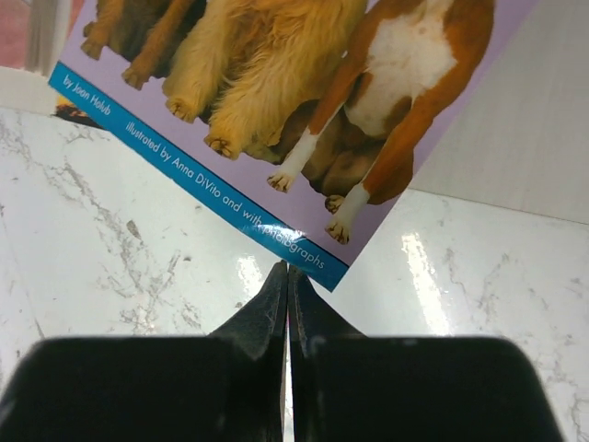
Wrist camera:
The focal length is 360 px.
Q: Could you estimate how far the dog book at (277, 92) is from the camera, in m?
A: 0.132 metres
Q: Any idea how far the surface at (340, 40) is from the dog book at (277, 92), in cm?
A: 2.9 centimetres
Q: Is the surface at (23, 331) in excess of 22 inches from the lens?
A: no
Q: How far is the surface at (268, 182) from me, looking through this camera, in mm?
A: 133 millimetres
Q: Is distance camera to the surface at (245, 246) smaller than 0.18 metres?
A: no
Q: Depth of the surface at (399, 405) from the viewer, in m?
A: 0.031 metres
